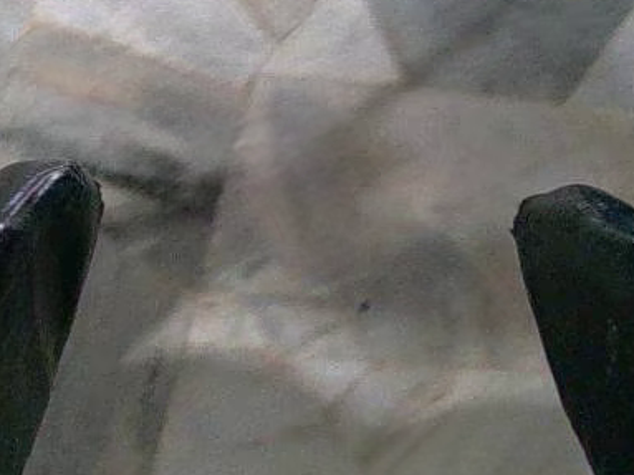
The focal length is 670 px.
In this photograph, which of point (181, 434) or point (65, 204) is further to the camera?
point (181, 434)

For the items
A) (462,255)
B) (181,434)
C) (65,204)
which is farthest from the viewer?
(462,255)

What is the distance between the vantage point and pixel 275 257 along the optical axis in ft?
2.396

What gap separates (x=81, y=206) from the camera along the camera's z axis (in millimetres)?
90

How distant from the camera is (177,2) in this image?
0.783m

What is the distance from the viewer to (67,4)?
762 millimetres

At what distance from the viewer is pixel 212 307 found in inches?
27.70

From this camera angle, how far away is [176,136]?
741mm

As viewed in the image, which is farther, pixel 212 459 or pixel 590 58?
pixel 590 58

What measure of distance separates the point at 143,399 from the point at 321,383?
184 millimetres

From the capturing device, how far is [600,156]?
85.1 cm

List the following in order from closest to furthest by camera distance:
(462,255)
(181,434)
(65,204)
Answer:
(65,204) → (181,434) → (462,255)

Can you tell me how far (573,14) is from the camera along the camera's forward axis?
2.881 feet

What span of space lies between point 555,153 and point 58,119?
0.597m

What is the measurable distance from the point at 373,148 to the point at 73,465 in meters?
0.472

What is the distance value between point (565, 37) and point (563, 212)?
0.866 m

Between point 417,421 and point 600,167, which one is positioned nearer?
point 417,421

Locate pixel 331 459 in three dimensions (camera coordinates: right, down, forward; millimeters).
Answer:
(13, 222, 693)

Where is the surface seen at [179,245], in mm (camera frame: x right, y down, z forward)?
(-149, 9, 712)

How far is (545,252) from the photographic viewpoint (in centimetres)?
9.6

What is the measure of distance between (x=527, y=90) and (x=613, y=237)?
824mm

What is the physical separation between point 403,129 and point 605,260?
29.28 inches

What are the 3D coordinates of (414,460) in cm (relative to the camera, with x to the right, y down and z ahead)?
(9.7, 22.5, 70.8)
